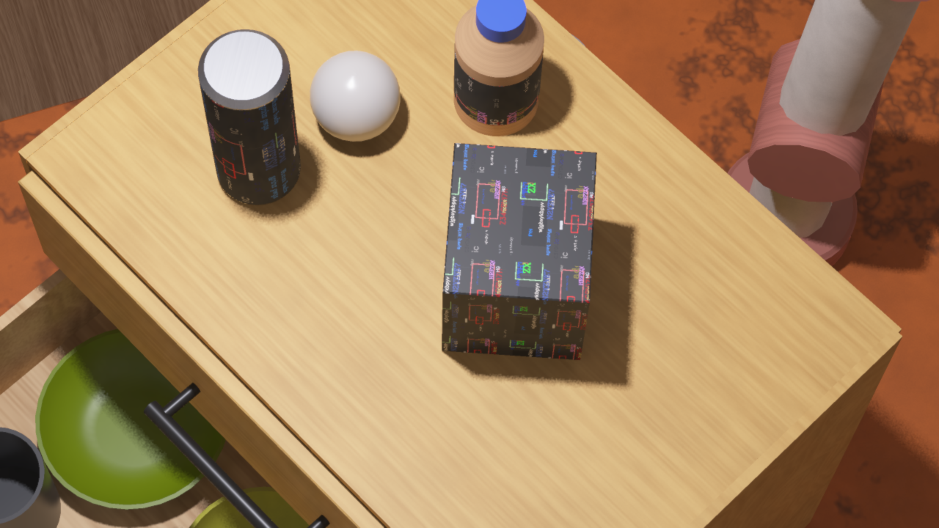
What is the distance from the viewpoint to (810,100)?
5.224ft

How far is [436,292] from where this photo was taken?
139.8cm

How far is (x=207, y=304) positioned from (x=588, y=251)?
0.245 m

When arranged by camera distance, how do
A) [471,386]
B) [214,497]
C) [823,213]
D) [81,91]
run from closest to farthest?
[471,386] → [214,497] → [823,213] → [81,91]

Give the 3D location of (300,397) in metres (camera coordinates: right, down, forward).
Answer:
(-0.102, 0.081, 1.368)

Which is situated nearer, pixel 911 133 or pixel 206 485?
pixel 206 485

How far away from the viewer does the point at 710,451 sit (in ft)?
4.457

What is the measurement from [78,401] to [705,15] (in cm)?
64.1

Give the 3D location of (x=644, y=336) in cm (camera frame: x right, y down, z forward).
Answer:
(10.7, 4.4, 138.9)

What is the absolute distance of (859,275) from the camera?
1812 mm

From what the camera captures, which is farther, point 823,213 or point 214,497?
point 823,213

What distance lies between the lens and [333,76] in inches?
55.05

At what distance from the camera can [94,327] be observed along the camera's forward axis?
5.385 ft

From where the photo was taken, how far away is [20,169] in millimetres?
1838

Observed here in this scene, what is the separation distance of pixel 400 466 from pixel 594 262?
0.179m

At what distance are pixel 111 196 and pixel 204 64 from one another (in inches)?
5.99

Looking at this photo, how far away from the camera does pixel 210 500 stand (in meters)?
1.589
